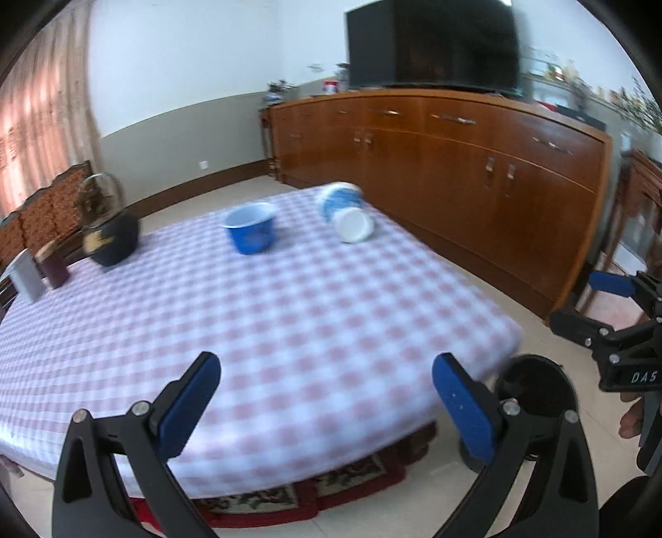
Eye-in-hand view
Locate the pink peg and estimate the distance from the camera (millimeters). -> no pink peg visible
Locate the checked tablecloth with one point. -> <290, 315>
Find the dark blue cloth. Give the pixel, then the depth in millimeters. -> not in view
